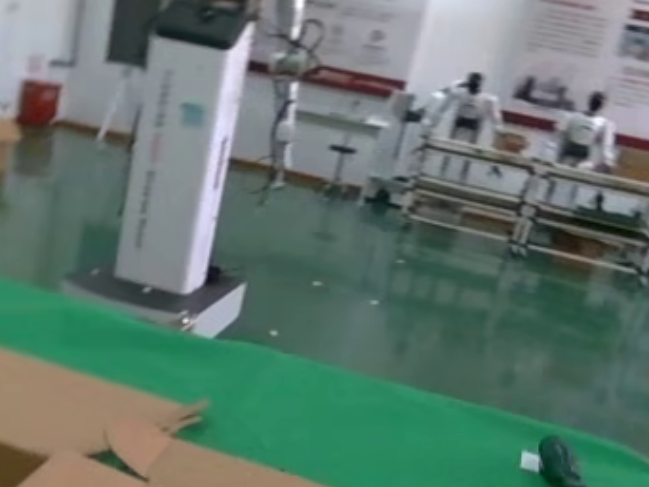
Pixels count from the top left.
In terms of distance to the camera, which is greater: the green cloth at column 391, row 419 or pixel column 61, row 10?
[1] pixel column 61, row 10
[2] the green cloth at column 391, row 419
1
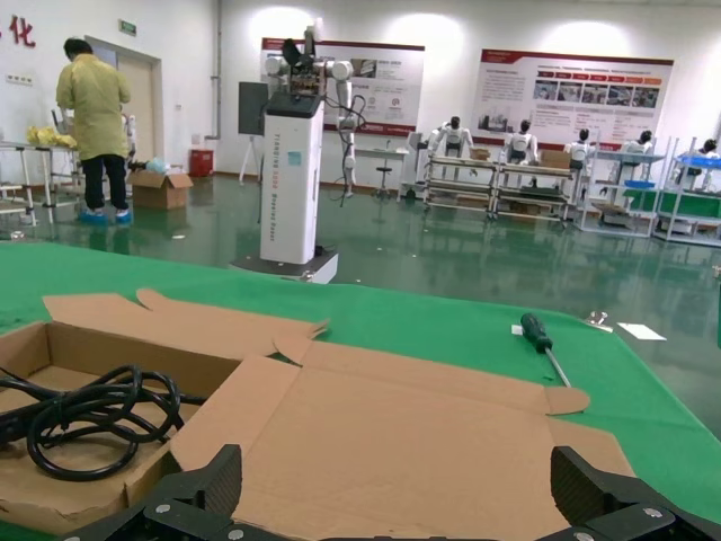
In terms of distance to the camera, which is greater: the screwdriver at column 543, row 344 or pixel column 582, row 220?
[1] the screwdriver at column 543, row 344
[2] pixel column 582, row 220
2
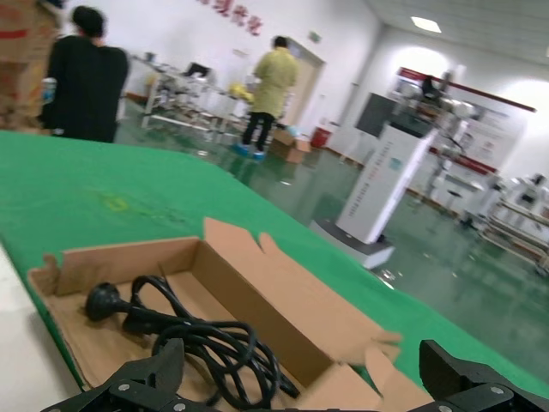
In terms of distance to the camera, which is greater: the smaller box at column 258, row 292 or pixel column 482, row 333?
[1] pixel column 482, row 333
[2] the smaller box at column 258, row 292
1
